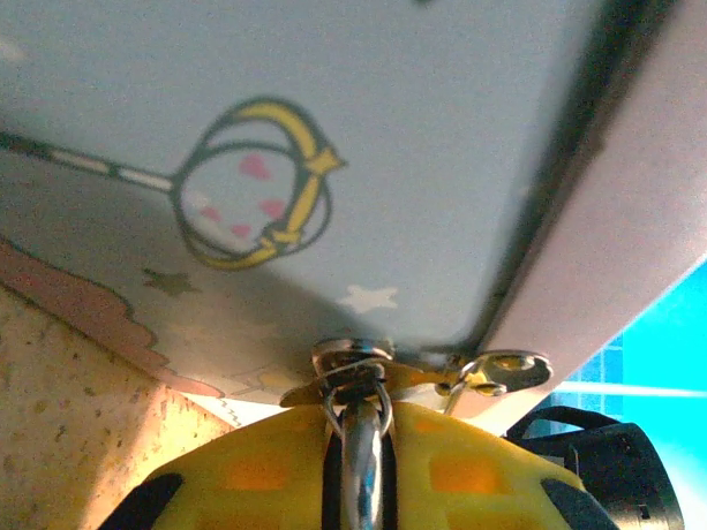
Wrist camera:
* **the spot at (205, 368)–the padlock at (362, 485) distance:** 4.0 cm
* **range to the padlock at (362, 485):** 6.2 cm
* **far object the spot at (332, 460) vs the spot at (144, 375):** The spot at (144, 375)
